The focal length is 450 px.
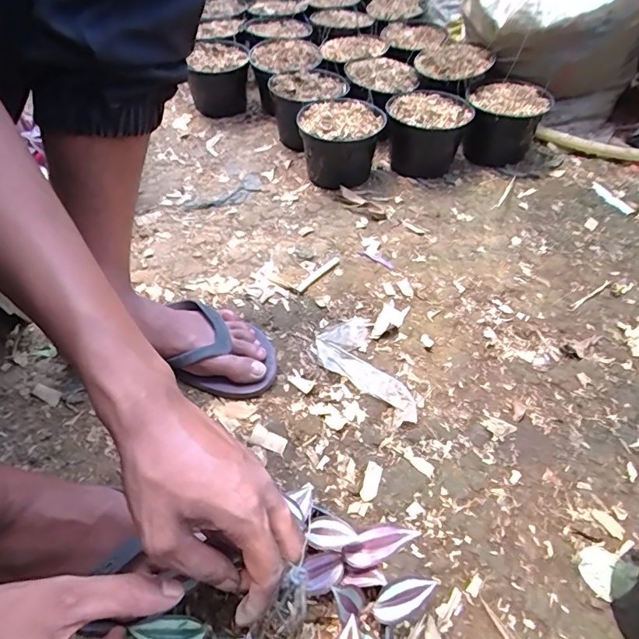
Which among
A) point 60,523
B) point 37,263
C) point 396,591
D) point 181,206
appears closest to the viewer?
point 37,263

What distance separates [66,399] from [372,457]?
360 millimetres

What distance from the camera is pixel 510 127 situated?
795mm

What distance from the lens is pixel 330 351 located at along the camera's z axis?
1.894 ft

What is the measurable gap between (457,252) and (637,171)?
0.395 meters

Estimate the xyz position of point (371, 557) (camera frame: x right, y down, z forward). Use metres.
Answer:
(0.038, 0.177, 0.334)

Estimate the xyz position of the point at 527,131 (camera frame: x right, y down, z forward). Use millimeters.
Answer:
(379, -343, 821)

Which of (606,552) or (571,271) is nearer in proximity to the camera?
(606,552)

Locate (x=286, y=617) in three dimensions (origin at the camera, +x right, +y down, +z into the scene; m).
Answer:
(-0.024, 0.212, 0.320)

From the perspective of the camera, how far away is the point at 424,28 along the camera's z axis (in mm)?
1013

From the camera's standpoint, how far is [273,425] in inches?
20.55

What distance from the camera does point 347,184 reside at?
2.694 ft

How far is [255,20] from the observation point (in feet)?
3.533

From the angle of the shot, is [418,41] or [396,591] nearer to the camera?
[396,591]

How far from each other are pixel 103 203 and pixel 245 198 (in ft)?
1.204

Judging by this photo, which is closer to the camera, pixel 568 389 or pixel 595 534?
pixel 595 534

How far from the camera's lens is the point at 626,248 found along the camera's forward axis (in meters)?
0.692

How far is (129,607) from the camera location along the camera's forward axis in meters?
0.263

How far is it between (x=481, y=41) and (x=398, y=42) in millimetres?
184

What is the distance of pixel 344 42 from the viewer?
996mm

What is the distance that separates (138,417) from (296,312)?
0.364 m

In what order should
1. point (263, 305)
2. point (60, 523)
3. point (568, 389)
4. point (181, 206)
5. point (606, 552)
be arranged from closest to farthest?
point (60, 523) < point (606, 552) < point (568, 389) < point (263, 305) < point (181, 206)

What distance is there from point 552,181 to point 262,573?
81.6 cm
